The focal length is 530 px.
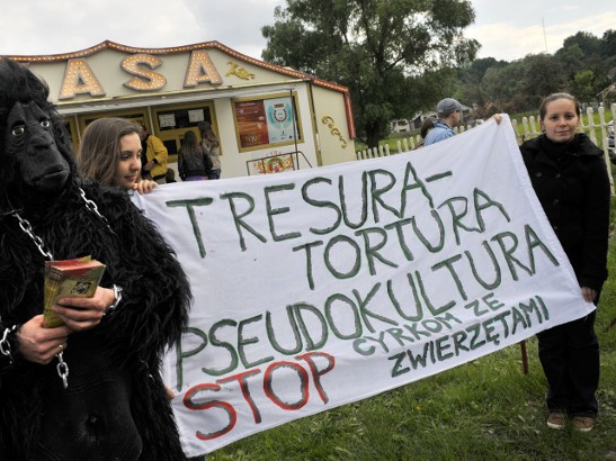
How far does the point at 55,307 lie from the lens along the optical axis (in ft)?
4.02

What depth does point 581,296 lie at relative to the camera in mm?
2940

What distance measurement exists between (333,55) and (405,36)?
354 cm

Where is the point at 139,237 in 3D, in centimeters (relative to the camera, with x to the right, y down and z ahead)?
(-51, 2, 158)

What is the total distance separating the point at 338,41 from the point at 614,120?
19697 millimetres

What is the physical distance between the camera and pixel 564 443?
2828 mm

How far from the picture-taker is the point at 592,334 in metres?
2.96

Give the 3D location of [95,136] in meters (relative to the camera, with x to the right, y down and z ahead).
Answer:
(-0.87, -0.38, 2.15)

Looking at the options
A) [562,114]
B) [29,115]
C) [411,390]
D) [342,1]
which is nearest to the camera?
[29,115]

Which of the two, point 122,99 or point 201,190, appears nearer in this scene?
point 201,190

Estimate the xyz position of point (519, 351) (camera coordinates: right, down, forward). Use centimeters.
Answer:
(157, 90, 401)

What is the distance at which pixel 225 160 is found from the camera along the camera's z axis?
1404 cm

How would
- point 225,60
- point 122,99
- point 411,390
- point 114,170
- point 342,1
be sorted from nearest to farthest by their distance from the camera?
point 114,170
point 411,390
point 122,99
point 225,60
point 342,1

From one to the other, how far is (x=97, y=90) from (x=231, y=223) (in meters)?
11.0

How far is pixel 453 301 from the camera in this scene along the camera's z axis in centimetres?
281

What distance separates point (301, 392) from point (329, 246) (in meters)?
0.72

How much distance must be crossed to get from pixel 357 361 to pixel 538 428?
1255 mm

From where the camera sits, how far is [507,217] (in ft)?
9.92

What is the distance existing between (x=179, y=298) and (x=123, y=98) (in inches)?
446

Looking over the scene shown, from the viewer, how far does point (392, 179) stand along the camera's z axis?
287cm

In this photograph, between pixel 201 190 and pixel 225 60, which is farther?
pixel 225 60

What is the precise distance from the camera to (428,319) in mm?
2712

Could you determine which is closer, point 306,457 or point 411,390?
point 306,457
